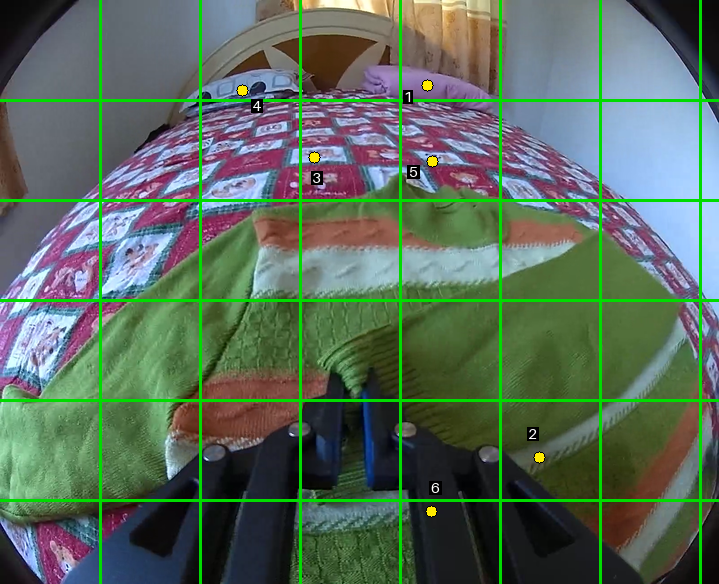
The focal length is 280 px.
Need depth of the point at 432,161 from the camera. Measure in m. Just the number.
0.348
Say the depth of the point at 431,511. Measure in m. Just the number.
0.048
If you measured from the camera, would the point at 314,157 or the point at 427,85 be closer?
point at 314,157
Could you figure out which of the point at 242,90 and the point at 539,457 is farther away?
point at 242,90
